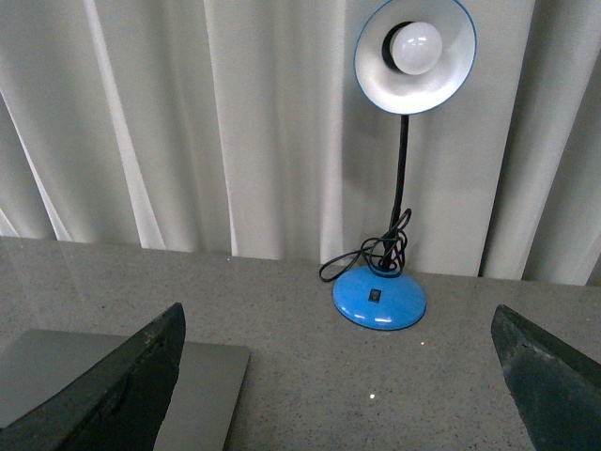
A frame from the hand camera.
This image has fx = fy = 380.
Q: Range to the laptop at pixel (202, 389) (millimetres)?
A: Approximately 423 millimetres
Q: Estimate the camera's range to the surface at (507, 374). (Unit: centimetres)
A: Approximately 9.3 centimetres
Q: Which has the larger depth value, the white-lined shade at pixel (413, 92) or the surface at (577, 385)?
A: The white-lined shade at pixel (413, 92)
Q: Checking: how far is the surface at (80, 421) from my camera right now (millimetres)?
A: Approximately 60 millimetres
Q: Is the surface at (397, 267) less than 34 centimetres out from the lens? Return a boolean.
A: False
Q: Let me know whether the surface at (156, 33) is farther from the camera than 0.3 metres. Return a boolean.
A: True
